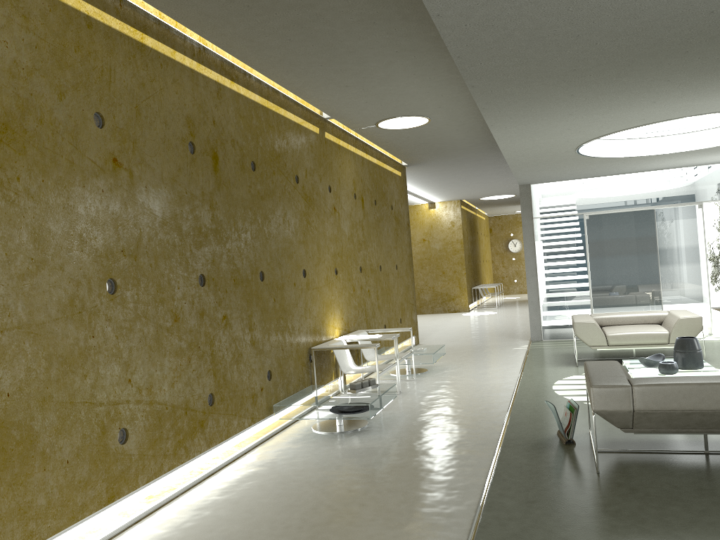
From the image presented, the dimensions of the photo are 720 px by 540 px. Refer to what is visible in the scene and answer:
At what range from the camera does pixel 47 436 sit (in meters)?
3.19

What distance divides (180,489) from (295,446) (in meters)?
1.18

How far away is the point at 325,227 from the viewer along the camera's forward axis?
7.32m

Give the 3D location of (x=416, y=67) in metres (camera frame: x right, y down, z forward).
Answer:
(0.53, -1.91, 5.88)

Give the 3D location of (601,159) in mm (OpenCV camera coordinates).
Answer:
(3299, -1513, 8517)

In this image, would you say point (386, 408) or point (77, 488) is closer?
point (77, 488)

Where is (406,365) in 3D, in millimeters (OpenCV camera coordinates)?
(631, 1315, 8540)

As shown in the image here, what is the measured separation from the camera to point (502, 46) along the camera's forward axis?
12.2 ft

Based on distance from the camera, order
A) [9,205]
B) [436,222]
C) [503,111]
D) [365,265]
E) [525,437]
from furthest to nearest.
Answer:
[436,222] > [365,265] > [503,111] > [525,437] > [9,205]

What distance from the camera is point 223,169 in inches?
202

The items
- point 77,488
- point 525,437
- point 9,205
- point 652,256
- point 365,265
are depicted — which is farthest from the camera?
point 652,256

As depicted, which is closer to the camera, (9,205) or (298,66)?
(9,205)

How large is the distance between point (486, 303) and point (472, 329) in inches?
323

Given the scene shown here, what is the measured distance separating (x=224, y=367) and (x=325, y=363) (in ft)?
7.20

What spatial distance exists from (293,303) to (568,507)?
345 cm

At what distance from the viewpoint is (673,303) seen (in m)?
10.1

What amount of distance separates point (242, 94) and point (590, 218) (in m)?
6.94

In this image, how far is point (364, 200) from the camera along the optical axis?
8914mm

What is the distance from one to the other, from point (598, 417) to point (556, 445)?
93cm

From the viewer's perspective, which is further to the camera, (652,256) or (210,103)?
(652,256)

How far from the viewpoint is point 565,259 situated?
1058 centimetres

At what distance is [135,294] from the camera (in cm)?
394

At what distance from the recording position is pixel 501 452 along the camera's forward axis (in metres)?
4.64
